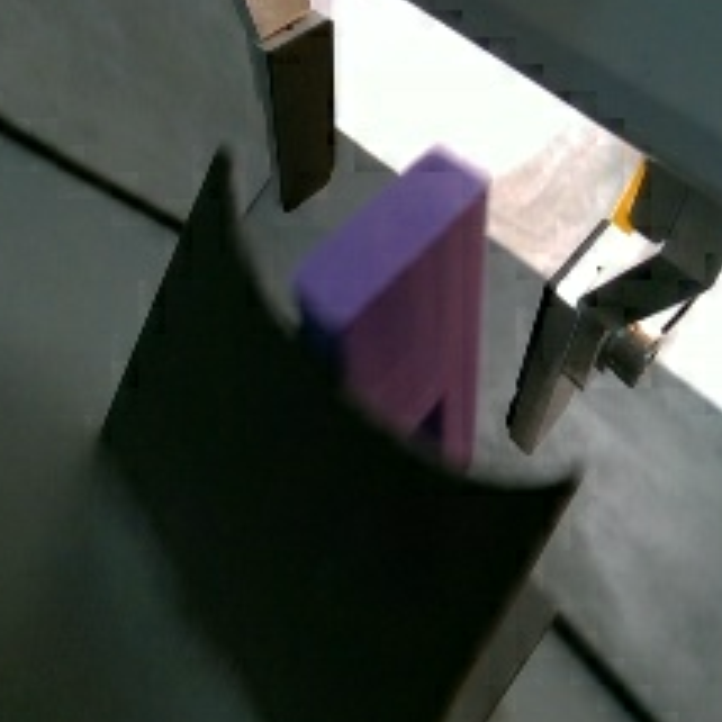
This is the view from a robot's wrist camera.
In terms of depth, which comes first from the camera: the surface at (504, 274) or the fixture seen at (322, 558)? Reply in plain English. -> Of the surface at (504, 274) and the fixture seen at (322, 558), the camera is closer to the fixture seen at (322, 558).
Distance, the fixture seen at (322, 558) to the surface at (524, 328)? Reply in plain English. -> As the crow flies, the fixture seen at (322, 558) to the surface at (524, 328) is 13.5 in.
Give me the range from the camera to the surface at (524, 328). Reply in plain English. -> From the viewpoint of this photo, the surface at (524, 328) is 16.7 in away.
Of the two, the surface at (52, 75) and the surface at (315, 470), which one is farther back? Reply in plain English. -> In terms of distance to the camera, between the surface at (52, 75) and the surface at (315, 470) the larger belongs to the surface at (52, 75).
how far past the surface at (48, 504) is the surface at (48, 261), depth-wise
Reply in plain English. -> The depth gap between the surface at (48, 504) and the farther surface at (48, 261) is 4.4 in.
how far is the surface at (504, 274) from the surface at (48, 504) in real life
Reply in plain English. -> The segment joining the surface at (48, 504) and the surface at (504, 274) has a length of 15.8 in.
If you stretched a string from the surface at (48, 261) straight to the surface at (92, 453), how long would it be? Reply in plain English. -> Going straight from the surface at (48, 261) to the surface at (92, 453) covers 4.6 in.
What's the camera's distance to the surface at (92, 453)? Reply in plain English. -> The surface at (92, 453) lies at roughly 6.0 in from the camera.
